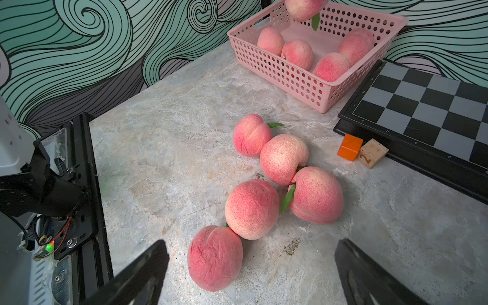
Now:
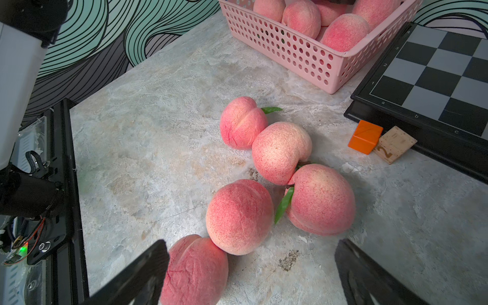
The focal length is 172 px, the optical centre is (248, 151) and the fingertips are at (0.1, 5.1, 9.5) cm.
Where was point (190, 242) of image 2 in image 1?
[213, 228]
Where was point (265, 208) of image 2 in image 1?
[274, 199]
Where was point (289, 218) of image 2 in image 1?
[292, 209]
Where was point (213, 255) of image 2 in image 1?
[232, 238]
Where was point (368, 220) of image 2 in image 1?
[354, 213]
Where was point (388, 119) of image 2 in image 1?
[367, 133]
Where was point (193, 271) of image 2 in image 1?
[218, 248]
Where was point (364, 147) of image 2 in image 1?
[349, 155]
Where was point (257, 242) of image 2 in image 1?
[268, 226]
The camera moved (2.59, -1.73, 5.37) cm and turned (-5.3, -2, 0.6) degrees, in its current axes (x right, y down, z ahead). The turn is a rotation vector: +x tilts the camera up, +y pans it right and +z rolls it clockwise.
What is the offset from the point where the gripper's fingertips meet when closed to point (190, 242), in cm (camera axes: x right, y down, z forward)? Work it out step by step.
Match in image 1: (213, 228)
Lens distortion: small
With the camera's turn undone = (213, 228) rotated by (5.3, 2, -0.6) degrees = (221, 210)
Parallax in y = 210 - 242 = -32 px
Pixels from centre = 210 - 151 = 59 px
Depth = (focal length * move down - pixels from centre * move ahead) / parallax = (172 * (-1.73) - 59 * 5.37) / (-32) = (-297.56 - 316.83) / (-32) = -614.39 / (-32) = 19.2 cm
Right of the camera ≈ -6.5 cm
Down from the camera ≈ 9.6 cm
Offset = (right, down, depth) - fingertips = (-6.5, 9.6, 19.2) - (0.1, 5.1, 9.5) = (-6.6, 4.5, 9.7) cm
Between the fingers? no
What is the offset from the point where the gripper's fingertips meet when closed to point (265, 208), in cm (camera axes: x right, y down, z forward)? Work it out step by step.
Match in image 1: (274, 199)
Lens distortion: small
With the camera's turn undone = (274, 199) rotated by (5.3, 2, -0.6) degrees = (280, 182)
Parallax in y = 182 - 208 = -26 px
Pixels from centre = 182 - 151 = 31 px
Depth = (focal length * move down - pixels from centre * move ahead) / parallax = (172 * (-1.73) - 31 * 5.37) / (-26) = (-297.56 - 166.47) / (-26) = -464.03 / (-26) = 17.8 cm
Right of the camera ≈ 1.8 cm
Down from the camera ≈ 5.5 cm
Offset = (right, down, depth) - fingertips = (1.8, 5.5, 17.8) - (0.1, 5.1, 9.5) = (1.7, 0.4, 8.3) cm
Between the fingers? no
